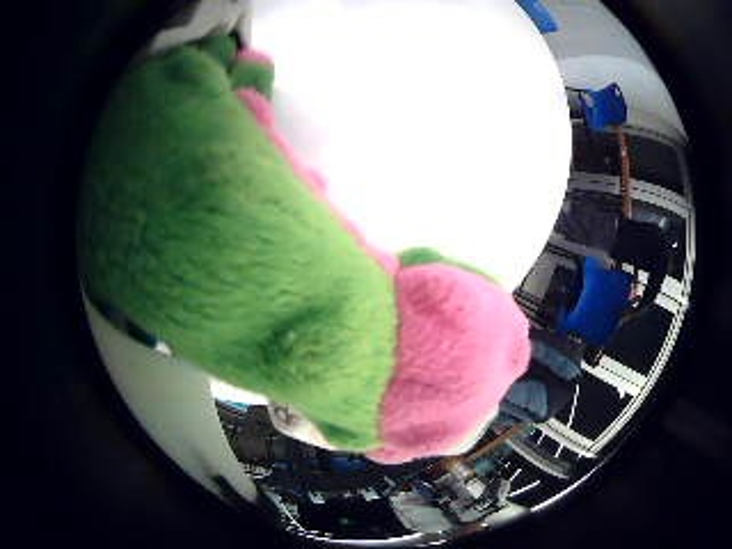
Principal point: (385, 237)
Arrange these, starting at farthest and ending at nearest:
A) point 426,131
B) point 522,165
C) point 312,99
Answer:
point 522,165 → point 426,131 → point 312,99

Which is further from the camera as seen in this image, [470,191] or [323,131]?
[470,191]

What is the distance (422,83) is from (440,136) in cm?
3.4

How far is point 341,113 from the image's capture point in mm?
66

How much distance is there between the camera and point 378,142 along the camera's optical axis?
0.076 m

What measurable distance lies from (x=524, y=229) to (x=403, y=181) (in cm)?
15.2

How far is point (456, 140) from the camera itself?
0.093 metres

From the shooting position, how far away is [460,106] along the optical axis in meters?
0.089

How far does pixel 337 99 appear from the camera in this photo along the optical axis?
64 millimetres

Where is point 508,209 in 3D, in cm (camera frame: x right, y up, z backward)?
(10.7, 2.1, -12.9)

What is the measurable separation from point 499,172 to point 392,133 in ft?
0.312

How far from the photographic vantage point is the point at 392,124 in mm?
76

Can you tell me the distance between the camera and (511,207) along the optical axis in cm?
13.0

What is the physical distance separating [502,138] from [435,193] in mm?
88

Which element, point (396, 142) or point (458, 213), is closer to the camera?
point (396, 142)

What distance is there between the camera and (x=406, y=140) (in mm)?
81

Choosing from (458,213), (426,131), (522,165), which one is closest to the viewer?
(426,131)

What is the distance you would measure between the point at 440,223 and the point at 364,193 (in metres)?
0.049

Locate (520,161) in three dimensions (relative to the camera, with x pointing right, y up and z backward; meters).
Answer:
(0.126, 0.068, -0.126)

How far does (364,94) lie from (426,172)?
5.2 centimetres

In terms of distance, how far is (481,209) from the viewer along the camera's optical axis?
0.371ft

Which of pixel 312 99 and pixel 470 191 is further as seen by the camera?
pixel 470 191

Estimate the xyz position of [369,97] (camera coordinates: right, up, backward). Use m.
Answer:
(-0.009, 0.066, -0.069)
